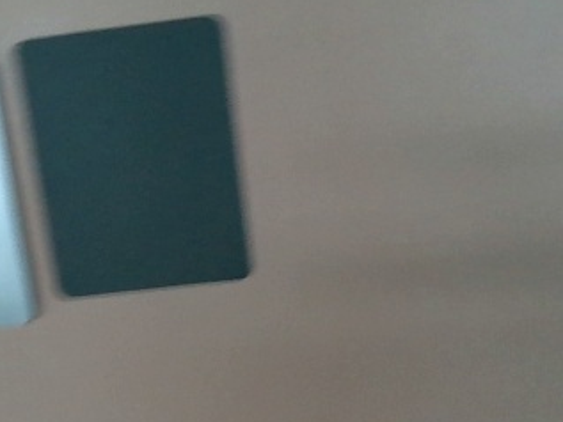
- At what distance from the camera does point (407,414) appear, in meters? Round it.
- 0.59 meters.
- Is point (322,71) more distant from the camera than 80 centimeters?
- No.
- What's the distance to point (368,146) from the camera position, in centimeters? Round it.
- 55 centimeters.
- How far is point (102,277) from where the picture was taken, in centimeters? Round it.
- 55 centimeters.
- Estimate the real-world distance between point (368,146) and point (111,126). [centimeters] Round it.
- 20 centimeters.
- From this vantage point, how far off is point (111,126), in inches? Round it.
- 21 inches.
